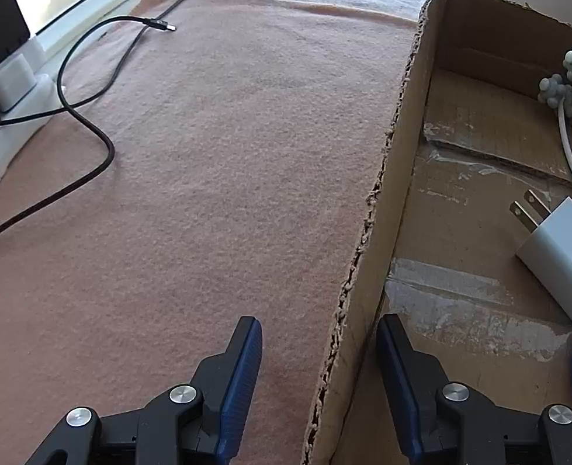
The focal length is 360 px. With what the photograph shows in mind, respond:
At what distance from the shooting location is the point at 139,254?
0.520 ft

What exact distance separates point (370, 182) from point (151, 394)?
0.136 metres

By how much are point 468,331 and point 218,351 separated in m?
0.098

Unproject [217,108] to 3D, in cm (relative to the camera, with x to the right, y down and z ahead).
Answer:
(-4.2, -7.4, 20.6)

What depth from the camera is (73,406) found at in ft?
0.403

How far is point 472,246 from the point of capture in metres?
0.142

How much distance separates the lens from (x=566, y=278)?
113 mm

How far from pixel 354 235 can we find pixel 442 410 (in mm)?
93

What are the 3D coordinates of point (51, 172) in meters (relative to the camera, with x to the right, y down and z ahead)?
(-0.151, -0.038, 0.194)

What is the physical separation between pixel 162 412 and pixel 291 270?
8.7cm

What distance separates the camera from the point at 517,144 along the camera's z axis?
16.9 cm

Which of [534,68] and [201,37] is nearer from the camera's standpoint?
[534,68]

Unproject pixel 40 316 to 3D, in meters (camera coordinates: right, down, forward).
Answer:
(-0.123, 0.041, 0.145)

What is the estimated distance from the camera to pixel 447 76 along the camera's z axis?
0.203 meters

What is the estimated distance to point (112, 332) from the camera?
0.140 m

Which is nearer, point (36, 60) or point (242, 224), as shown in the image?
point (242, 224)

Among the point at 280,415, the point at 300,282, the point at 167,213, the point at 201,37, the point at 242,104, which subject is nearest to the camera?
the point at 280,415

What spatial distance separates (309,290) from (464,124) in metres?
0.127

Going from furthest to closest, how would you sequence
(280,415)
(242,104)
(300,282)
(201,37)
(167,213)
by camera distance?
(201,37), (242,104), (167,213), (300,282), (280,415)

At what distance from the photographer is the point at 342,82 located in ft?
0.691

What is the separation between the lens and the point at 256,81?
21.7cm

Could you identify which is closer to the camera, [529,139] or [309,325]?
[309,325]

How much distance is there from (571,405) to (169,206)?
0.204 m
